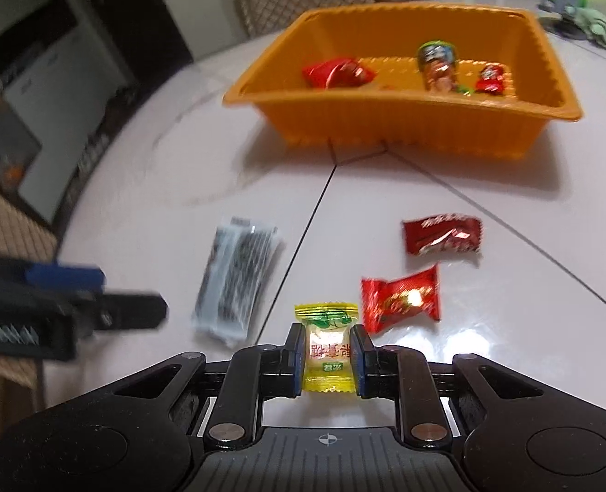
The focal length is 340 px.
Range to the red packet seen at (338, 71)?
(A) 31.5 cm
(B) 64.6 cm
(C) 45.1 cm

(A) 31.5 cm

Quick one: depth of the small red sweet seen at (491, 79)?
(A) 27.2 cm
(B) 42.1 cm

(A) 27.2 cm

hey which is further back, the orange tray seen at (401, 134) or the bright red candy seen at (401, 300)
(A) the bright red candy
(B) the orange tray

(B) the orange tray

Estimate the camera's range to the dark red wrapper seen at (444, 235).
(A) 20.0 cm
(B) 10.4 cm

(A) 20.0 cm

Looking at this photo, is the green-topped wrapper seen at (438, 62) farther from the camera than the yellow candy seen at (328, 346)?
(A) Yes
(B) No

(A) Yes

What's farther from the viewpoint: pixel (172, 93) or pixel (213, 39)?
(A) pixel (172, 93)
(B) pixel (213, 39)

(B) pixel (213, 39)

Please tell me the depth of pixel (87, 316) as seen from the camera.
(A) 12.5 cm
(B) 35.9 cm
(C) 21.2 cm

(A) 12.5 cm

